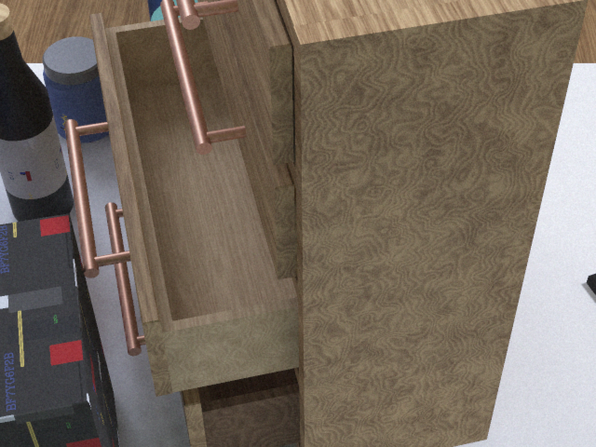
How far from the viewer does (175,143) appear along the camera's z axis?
0.94m

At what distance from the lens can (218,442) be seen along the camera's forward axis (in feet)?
2.74

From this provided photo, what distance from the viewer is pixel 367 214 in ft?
2.10

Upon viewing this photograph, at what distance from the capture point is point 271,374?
90.4cm

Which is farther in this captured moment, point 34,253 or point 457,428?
point 457,428

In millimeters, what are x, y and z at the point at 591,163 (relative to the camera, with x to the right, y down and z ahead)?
(297, -61, 1093)

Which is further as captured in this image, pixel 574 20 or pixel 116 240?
pixel 116 240

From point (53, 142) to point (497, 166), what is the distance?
490 mm

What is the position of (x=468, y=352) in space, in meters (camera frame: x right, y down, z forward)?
(0.123, 0.093, 0.778)

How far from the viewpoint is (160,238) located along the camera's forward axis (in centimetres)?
86.7

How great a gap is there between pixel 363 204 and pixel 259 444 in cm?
29.5

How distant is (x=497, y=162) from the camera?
634mm

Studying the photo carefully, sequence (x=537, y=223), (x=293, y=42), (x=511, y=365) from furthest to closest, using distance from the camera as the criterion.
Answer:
(x=537, y=223)
(x=511, y=365)
(x=293, y=42)

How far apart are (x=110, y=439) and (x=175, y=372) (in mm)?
74

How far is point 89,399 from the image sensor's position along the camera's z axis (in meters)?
0.66

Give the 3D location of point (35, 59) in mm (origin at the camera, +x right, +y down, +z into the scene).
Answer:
(-568, -356, 2343)

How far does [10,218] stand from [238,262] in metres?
0.31

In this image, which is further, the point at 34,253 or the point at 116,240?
the point at 116,240

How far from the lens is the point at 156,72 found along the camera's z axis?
977mm

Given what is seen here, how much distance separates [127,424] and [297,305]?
0.790ft

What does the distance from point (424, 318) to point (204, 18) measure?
12.41 inches

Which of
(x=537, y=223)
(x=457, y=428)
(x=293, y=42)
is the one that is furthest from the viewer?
(x=537, y=223)

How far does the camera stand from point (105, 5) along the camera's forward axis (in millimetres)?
2470
